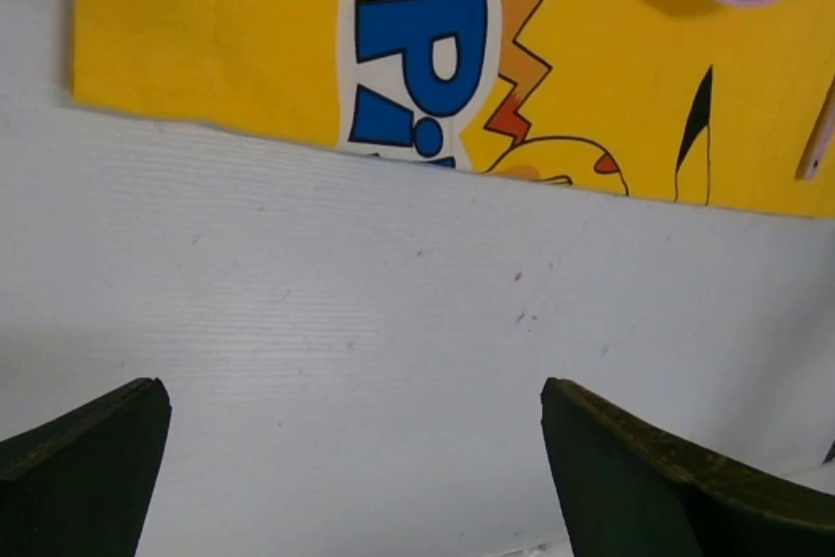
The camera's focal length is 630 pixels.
Measured from the fingertips, the yellow cartoon cloth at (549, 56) is 22.6 cm away.
